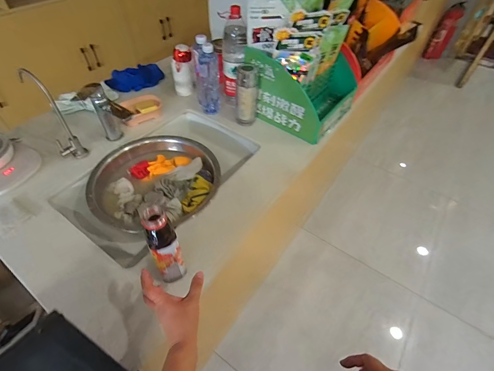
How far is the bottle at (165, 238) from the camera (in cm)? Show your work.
Edges: (150, 203), (176, 281)
Real span ≈ 15.6 cm
Span in the image = √((176 - 150)² + (281 - 203)²) = 82 px
Focal length ≈ 280 px
Distance from the camera = focal length × real span / span in the image = 280 × 15.6 / 82 = 53.3 cm
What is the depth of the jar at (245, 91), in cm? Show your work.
Edges: (248, 64), (246, 125)
Real span ≈ 20.2 cm
Span in the image = √((248 - 246)² + (125 - 64)²) = 61 px
Distance from the camera = focal length × real span / span in the image = 280 × 20.2 / 61 = 92.7 cm
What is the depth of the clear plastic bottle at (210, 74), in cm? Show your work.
Edges: (207, 42), (209, 114)
Real span ≈ 24.3 cm
Span in the image = √((209 - 207)² + (114 - 42)²) = 72 px
Distance from the camera = focal length × real span / span in the image = 280 × 24.3 / 72 = 94.5 cm
